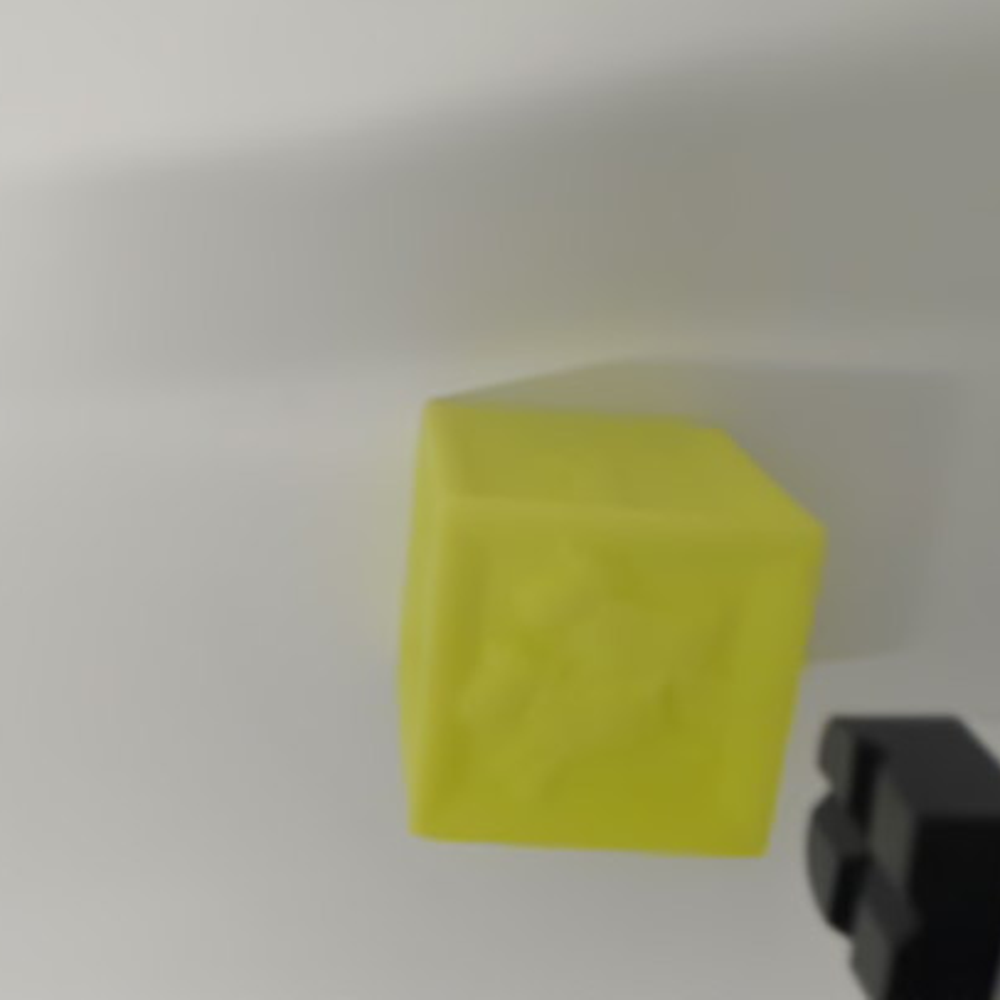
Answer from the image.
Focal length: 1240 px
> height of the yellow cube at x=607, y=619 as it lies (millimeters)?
About 53 millimeters.
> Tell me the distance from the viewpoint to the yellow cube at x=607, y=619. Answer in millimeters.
About 176 millimeters.
